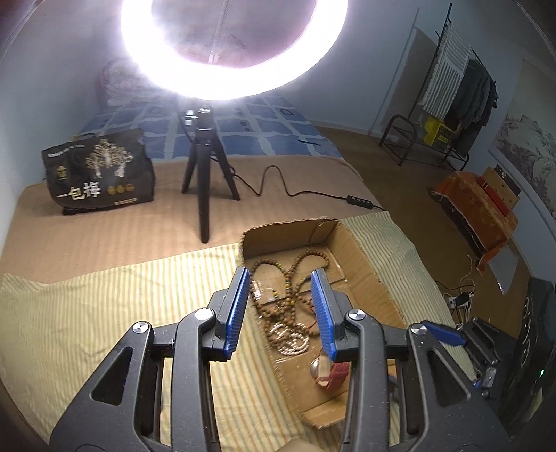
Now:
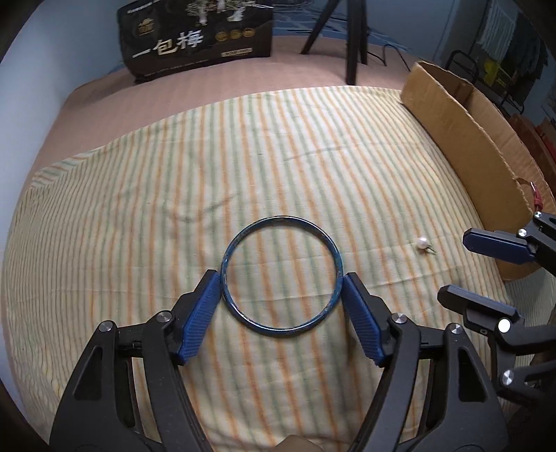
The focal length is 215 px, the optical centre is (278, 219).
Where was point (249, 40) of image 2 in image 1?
[131, 193]
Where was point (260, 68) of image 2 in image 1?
[138, 224]
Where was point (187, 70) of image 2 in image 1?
[94, 212]
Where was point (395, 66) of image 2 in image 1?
[274, 191]
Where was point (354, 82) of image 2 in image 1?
[207, 239]
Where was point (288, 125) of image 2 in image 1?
[136, 303]
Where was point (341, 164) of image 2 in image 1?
hidden
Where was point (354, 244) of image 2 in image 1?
hidden
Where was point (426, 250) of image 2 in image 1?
hidden
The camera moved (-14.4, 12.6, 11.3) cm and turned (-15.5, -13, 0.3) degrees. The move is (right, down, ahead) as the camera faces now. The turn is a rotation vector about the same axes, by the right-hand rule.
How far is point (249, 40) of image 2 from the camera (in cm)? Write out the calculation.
In image 1: (131, 193)
Lens distortion: too large to triangulate
Depth ≈ 23.3 cm
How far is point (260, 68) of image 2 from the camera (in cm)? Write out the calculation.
In image 1: (138, 224)
Lens distortion: too large to triangulate
Depth ≈ 24.2 cm
